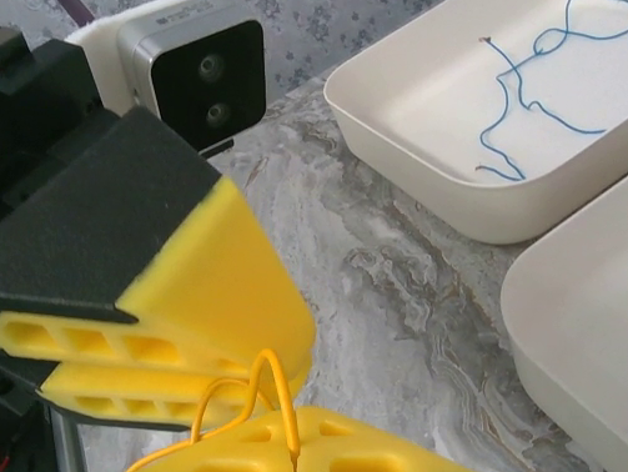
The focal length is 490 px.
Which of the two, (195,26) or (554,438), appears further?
(554,438)

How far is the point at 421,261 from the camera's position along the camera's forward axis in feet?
1.316

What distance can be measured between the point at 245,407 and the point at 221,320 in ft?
0.077

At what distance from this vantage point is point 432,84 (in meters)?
0.547

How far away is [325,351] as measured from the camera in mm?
371

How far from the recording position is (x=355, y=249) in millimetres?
432

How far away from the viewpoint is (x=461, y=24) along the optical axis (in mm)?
533

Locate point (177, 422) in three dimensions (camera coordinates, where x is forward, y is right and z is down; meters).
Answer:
(0.117, -0.034, 0.046)

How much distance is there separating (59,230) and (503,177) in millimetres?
401

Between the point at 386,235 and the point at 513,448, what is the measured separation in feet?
0.651

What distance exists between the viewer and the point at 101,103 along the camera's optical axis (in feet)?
0.418

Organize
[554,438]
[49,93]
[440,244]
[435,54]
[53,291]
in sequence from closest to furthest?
[53,291], [49,93], [554,438], [440,244], [435,54]

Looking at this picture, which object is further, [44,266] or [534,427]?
[534,427]

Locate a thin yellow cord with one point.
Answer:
(286, 406)

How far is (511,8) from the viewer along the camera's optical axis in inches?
21.65

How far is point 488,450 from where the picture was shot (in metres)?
0.291

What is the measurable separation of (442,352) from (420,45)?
0.335m

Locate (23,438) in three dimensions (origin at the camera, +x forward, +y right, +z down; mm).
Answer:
(390, -245, 171)
